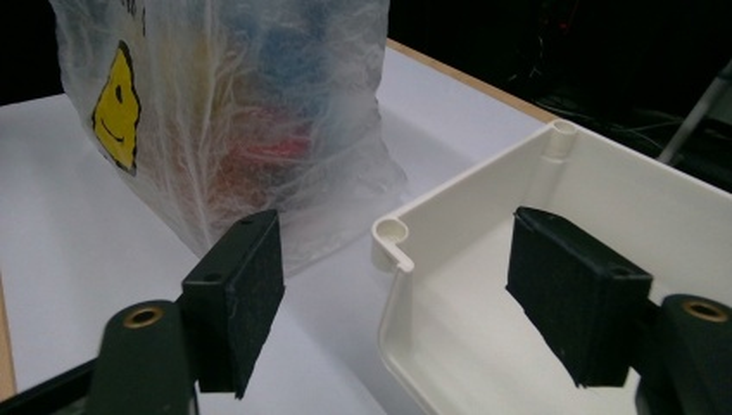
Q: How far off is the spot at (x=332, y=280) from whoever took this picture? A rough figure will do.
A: ~27 cm
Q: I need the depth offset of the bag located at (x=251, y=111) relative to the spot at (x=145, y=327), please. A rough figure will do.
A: ~12 cm
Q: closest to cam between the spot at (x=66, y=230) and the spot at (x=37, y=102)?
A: the spot at (x=66, y=230)
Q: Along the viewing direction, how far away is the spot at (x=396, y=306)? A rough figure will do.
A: ~19 cm
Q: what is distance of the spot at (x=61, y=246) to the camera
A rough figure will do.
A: ~28 cm
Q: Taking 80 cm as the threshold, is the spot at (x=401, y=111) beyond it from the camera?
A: no
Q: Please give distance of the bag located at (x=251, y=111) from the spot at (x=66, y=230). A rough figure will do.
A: ~22 cm
